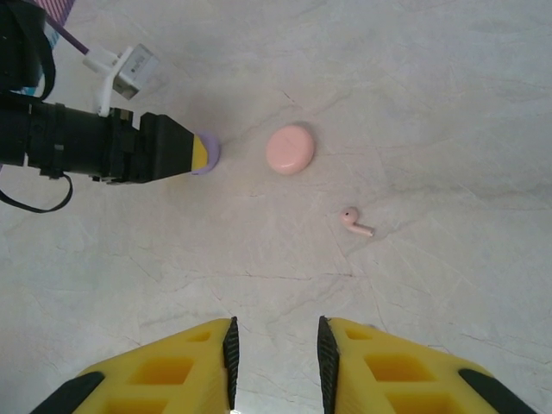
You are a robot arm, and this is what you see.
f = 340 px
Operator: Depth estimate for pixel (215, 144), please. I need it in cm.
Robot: 37.6 centimetres
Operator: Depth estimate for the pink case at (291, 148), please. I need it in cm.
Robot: 32.2 centimetres
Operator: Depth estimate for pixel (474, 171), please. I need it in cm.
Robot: 26.7 centimetres
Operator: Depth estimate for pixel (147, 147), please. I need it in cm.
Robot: 31.3 centimetres
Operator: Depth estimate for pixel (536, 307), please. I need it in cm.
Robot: 22.7 centimetres
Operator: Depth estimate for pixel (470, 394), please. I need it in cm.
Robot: 5.5 centimetres
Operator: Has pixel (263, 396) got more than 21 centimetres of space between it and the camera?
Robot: yes
